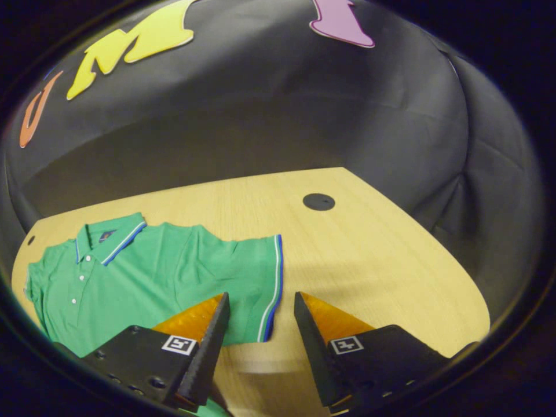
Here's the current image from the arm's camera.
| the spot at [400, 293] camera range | 143 mm |
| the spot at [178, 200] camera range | 318 mm |
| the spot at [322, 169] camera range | 414 mm |
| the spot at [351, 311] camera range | 136 mm |
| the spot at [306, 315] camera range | 104 mm |
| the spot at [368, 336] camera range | 62 mm |
